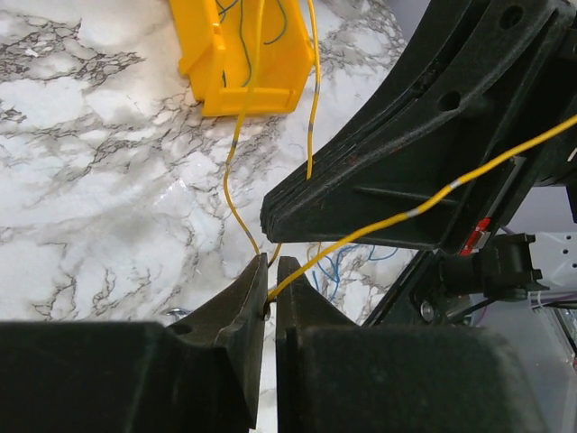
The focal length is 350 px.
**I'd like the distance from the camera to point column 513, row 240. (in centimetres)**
47 cm

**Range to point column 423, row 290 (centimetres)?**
53 cm

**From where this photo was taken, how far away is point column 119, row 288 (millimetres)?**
282 mm

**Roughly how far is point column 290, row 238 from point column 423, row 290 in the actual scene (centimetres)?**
44 cm

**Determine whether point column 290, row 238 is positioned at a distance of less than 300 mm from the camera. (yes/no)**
yes

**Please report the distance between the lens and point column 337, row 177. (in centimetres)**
13 cm

